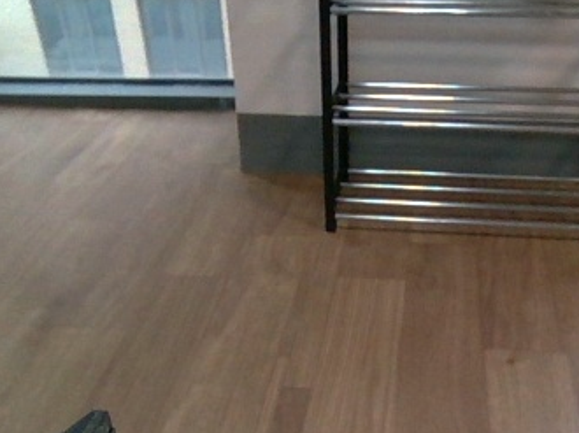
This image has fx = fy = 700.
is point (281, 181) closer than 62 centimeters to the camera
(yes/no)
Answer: no
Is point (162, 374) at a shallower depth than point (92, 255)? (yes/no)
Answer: yes
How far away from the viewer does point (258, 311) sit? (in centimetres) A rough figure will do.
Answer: roughly 98 centimeters
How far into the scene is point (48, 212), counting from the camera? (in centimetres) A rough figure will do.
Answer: roughly 129 centimeters
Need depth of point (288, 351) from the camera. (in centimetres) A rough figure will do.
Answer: roughly 89 centimeters
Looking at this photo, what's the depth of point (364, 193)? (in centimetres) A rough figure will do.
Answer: roughly 132 centimeters
